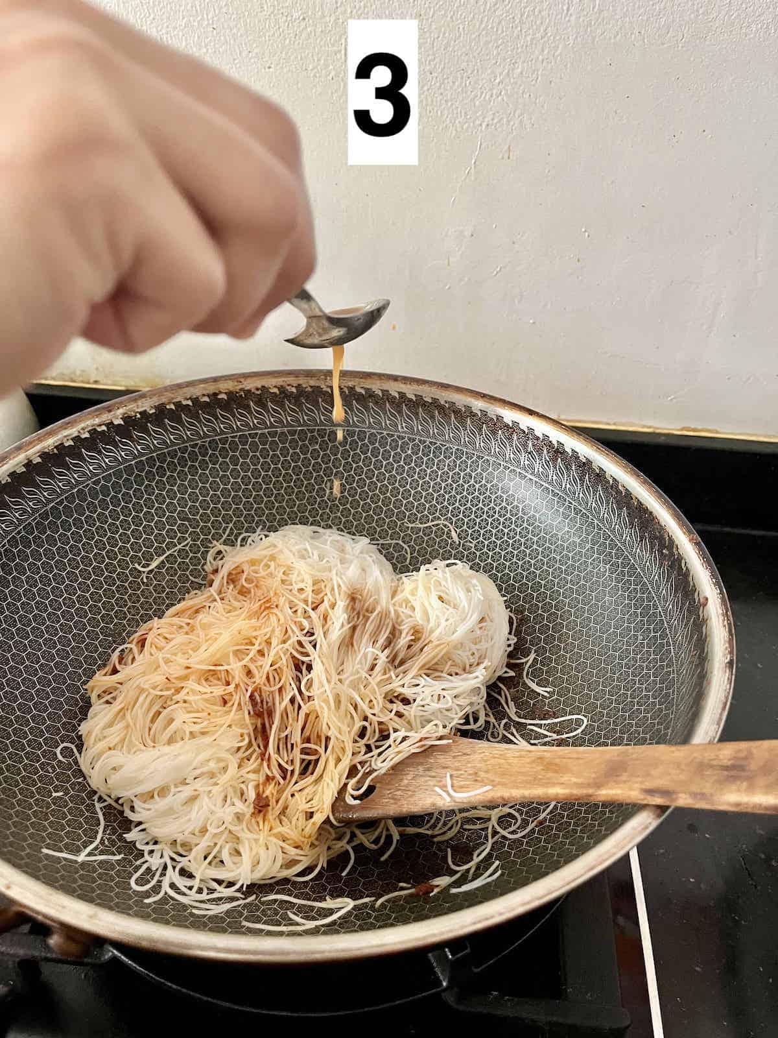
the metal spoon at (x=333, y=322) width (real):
0.03 m
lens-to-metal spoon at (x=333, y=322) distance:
0.47 m
